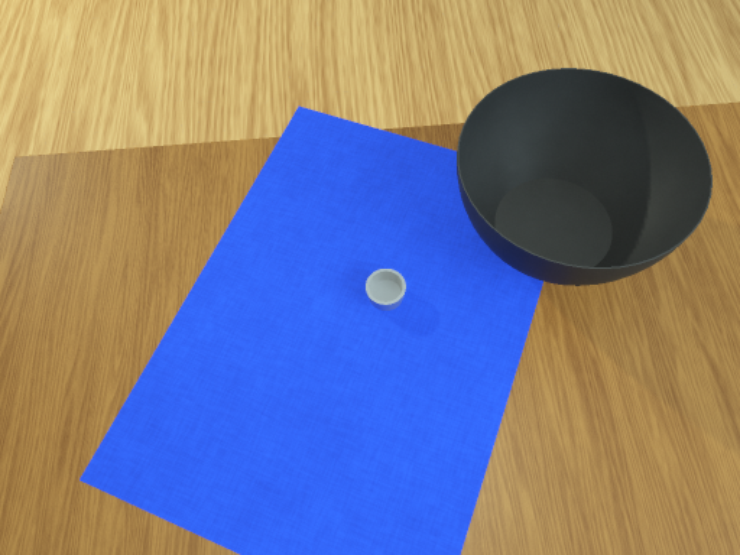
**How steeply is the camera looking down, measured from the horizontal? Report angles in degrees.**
63

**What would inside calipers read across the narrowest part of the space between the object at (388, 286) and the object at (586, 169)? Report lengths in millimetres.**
68

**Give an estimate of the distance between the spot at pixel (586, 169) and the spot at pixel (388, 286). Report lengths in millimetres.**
201

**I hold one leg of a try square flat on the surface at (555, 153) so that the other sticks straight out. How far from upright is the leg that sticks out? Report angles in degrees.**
55

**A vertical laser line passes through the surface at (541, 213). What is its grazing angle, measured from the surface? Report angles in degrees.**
90

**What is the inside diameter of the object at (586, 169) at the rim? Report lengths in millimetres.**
175

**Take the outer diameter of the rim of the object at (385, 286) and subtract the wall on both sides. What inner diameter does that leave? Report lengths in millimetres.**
27

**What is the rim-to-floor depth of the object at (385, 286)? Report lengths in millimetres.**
12

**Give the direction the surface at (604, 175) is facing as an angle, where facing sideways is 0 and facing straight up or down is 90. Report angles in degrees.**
36

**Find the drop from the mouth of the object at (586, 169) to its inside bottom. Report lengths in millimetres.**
89

